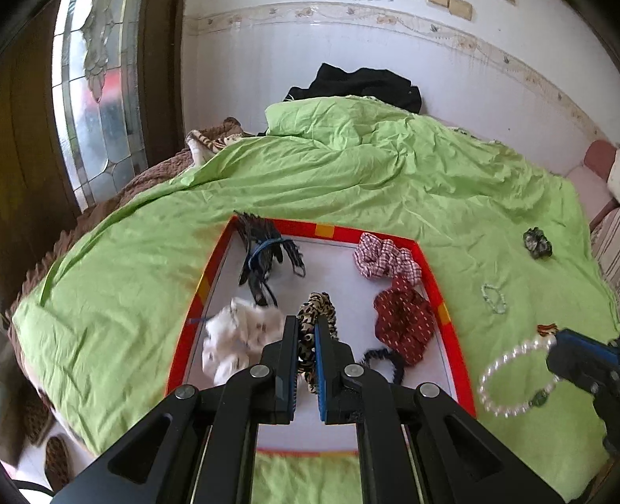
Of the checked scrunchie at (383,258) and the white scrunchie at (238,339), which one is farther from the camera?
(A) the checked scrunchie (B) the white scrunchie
A
